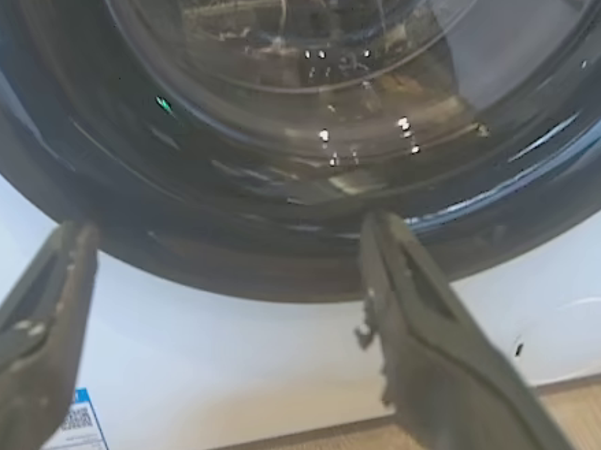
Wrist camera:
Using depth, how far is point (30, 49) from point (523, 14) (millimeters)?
288 mm

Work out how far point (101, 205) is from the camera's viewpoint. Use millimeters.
387 mm

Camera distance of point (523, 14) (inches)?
16.0 in

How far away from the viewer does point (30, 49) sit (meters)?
0.329 m

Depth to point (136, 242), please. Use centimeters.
40.6 cm

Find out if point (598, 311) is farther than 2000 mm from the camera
No

